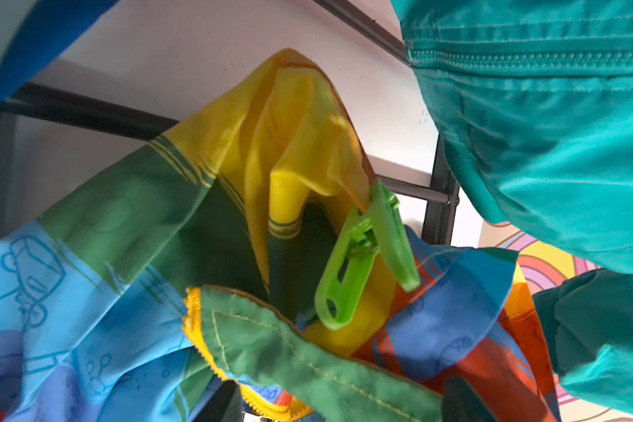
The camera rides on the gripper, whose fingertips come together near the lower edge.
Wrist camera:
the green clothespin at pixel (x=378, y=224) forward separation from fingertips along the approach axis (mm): 38
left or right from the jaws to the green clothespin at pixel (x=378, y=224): right
